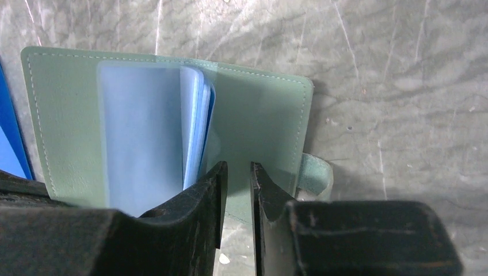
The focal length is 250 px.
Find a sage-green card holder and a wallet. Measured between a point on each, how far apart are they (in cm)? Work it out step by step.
Sage-green card holder: at (263, 99), depth ~ 13.9 cm
Wallet: at (255, 132), depth ~ 14.6 cm
Offset in the image plane ~ 1.9 cm
Depth offset = 14.6 - 13.9 = 0.7 cm
Straight-line distance = sqrt(offset in the image plane**2 + depth offset**2) = sqrt(1.9**2 + 0.7**2) = 2.0 cm
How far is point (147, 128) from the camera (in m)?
0.14
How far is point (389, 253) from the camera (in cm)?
3.0
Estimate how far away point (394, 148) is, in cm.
11.7
